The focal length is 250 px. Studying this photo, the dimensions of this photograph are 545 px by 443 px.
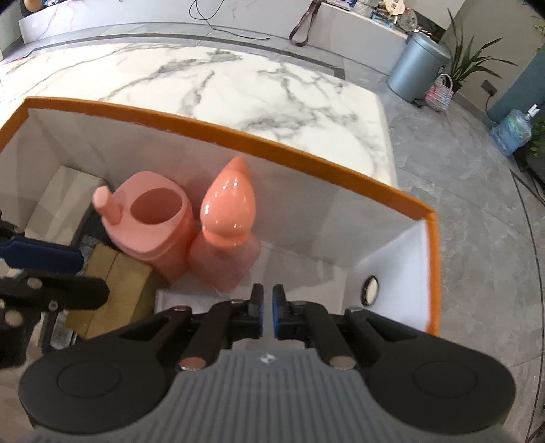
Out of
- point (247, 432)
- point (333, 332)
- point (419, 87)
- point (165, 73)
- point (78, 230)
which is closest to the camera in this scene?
point (247, 432)

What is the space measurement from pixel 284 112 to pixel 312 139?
0.053m

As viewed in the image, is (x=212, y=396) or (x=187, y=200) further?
(x=187, y=200)

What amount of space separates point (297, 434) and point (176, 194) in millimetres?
139

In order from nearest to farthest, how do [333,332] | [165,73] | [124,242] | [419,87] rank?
[333,332] < [124,242] < [165,73] < [419,87]

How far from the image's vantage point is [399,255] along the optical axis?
0.146 meters

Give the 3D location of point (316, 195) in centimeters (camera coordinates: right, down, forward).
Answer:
(2.7, -1.9, 13.9)

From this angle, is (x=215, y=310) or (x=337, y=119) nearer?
(x=215, y=310)

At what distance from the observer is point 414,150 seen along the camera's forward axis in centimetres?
98.4

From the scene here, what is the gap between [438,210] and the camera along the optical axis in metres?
0.860

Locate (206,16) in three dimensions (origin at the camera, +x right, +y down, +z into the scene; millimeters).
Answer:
(-364, -1270, 1097)

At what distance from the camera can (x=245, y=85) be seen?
31.0cm

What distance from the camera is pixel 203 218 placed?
0.119m

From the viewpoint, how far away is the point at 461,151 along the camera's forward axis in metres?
1.115

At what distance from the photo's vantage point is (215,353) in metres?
0.060

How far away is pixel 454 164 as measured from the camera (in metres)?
1.035

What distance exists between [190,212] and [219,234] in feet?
0.121

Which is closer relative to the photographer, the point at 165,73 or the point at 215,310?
the point at 215,310

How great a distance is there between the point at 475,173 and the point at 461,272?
2.358 feet

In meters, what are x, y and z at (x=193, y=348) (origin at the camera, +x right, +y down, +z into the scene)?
(-0.020, 0.032, 0.062)

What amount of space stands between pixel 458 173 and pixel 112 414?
144.1 centimetres

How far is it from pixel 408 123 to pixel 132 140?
1317 millimetres

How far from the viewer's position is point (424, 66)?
951 millimetres
